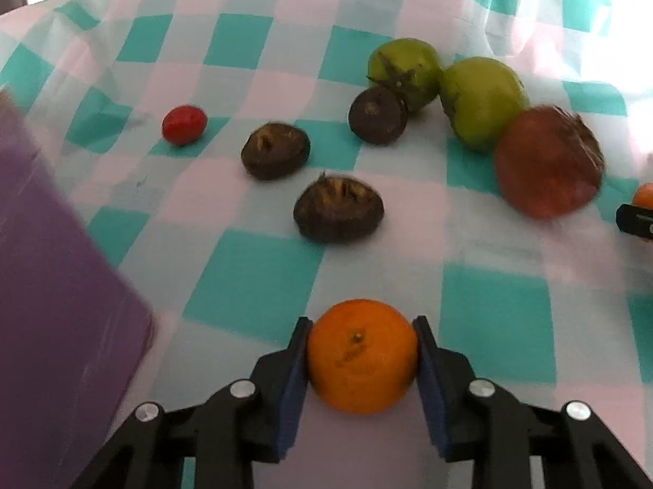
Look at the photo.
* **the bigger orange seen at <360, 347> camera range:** 9.2 cm
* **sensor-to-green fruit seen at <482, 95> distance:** 17.4 cm
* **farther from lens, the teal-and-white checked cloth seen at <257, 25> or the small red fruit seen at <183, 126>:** the teal-and-white checked cloth
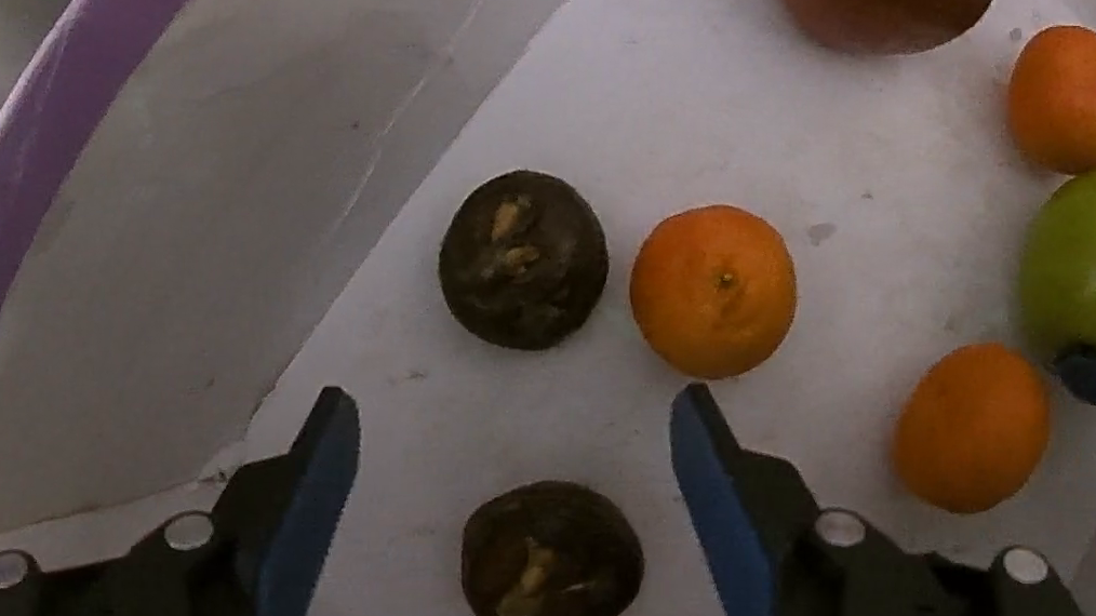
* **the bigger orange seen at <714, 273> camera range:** 13.3 cm
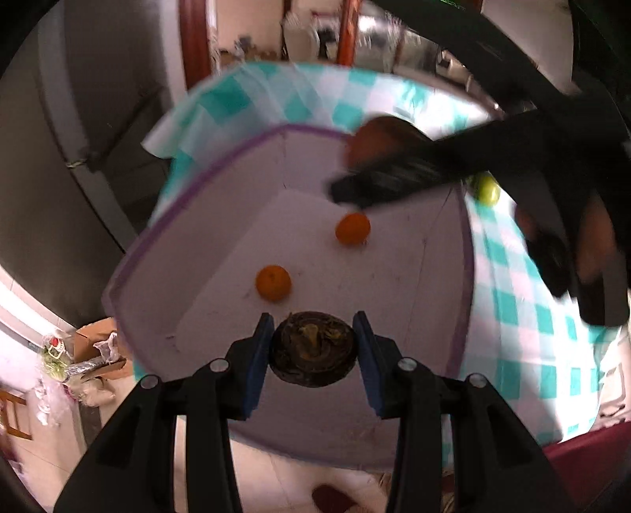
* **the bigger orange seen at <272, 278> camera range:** 24.6 cm
